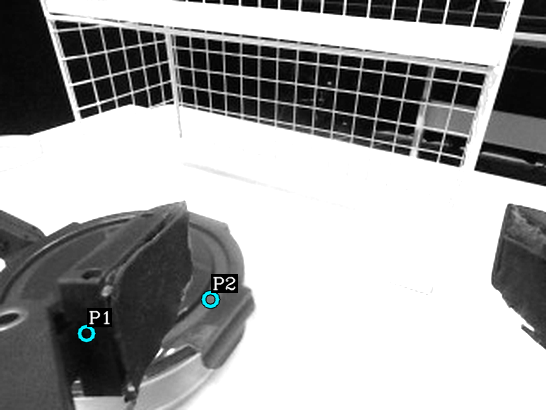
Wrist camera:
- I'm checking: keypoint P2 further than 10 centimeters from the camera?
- Yes.
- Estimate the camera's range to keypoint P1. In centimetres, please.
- Somewhere near 6.5 centimeters.
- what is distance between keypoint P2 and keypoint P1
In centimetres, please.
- Looks like 16.1 centimeters.
